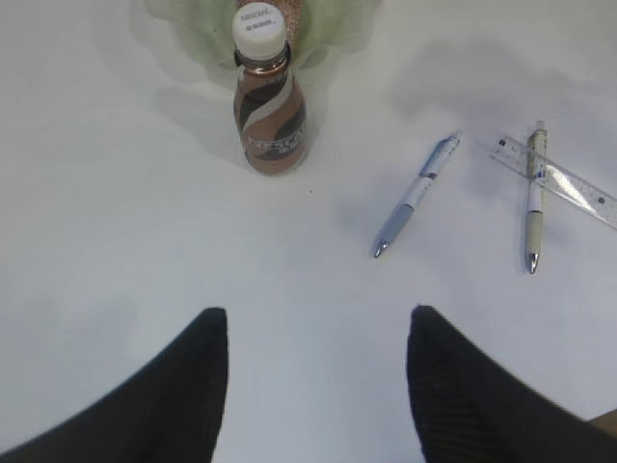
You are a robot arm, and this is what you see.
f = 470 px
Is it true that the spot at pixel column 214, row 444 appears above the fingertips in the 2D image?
no
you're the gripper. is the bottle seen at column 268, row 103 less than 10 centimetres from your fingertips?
no
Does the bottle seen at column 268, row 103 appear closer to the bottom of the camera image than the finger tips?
no
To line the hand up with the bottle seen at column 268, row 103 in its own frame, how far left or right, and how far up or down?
3.3 centimetres left / 2.7 centimetres up
